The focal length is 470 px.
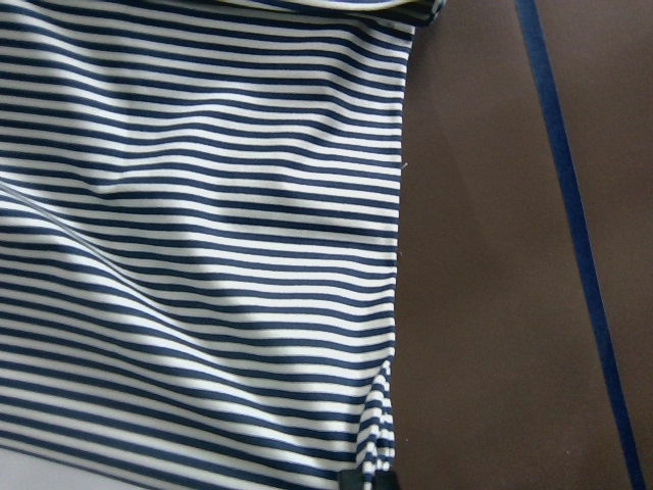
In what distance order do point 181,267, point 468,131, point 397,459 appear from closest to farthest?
1. point 181,267
2. point 468,131
3. point 397,459

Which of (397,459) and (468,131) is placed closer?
(468,131)

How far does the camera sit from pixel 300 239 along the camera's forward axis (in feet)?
0.78

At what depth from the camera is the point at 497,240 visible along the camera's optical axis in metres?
0.26

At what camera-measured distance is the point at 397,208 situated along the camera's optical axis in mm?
244

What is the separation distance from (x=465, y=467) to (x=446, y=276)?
0.389ft

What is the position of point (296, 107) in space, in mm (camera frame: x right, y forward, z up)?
(-17, 249, 72)

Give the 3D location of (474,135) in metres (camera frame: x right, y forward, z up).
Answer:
(0.078, 0.250, 0.057)

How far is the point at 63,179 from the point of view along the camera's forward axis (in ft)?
0.77

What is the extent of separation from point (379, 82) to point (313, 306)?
4.97 inches

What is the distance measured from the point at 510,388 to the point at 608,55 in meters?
0.19

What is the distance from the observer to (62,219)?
0.762ft

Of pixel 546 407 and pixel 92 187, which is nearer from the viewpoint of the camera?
pixel 92 187

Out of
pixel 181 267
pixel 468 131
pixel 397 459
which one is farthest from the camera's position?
pixel 397 459

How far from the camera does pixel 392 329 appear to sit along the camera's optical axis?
0.23 meters

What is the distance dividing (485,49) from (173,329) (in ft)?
0.69

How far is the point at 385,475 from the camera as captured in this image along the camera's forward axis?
164 mm

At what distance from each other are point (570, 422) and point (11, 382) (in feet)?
0.99

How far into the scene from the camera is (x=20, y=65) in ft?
0.77

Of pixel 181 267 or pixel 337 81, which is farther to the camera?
pixel 337 81

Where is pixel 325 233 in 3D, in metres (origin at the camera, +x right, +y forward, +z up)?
(-0.001, 0.240, 0.005)

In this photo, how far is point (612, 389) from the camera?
0.958ft

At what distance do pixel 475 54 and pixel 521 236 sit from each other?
10.1 centimetres
